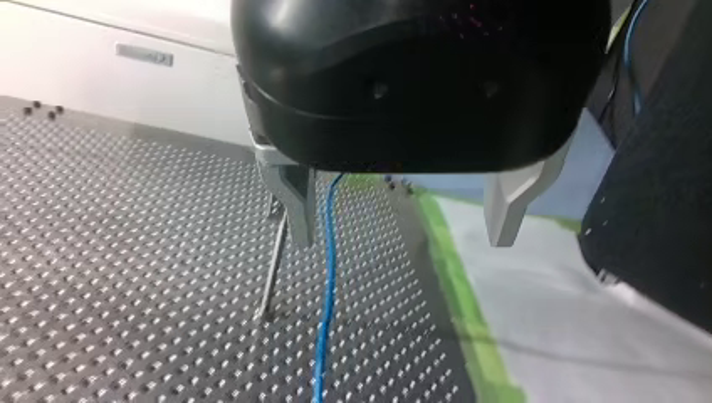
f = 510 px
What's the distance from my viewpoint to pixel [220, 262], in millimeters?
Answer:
523 mm.
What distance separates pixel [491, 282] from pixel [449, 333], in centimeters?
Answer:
14.9 cm.
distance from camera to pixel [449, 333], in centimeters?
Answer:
52.4 cm.
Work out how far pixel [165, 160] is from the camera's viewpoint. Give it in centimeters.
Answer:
69.0 cm.
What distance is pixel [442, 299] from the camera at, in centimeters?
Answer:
57.6 cm.
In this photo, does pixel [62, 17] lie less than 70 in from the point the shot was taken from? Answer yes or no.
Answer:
Yes.
